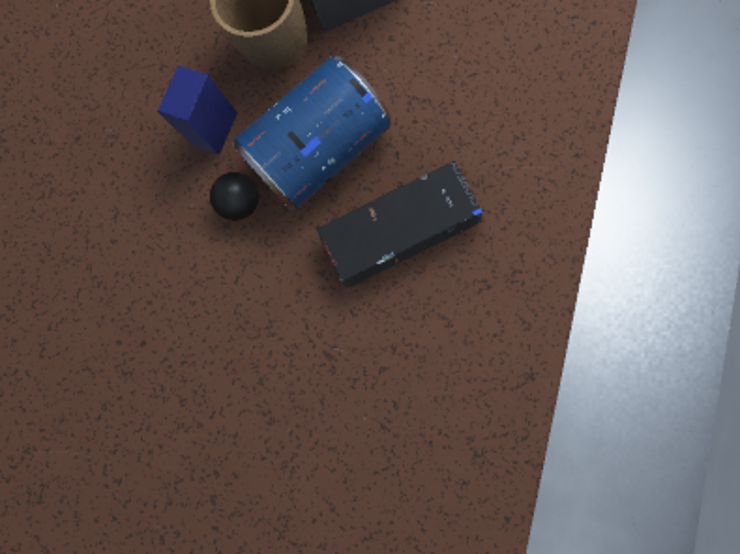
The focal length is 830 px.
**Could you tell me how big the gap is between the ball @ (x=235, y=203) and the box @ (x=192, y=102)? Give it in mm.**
27 mm.

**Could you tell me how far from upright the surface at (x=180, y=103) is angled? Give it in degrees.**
89°.

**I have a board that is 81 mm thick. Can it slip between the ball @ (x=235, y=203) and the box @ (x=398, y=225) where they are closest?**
No.

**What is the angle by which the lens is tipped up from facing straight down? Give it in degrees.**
12°.

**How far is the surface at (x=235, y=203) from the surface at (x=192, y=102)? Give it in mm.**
86 mm.

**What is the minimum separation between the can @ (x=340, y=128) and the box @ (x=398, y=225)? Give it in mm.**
24 mm.

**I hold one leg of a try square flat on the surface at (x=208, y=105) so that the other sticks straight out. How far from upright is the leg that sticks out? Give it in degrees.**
90°.

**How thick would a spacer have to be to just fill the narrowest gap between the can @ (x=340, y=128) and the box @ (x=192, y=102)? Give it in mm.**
25 mm.

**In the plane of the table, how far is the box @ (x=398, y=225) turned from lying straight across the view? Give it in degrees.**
26°.

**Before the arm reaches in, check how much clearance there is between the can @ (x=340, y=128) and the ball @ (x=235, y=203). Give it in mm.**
6 mm.

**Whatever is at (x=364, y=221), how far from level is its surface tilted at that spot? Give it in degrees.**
0°.

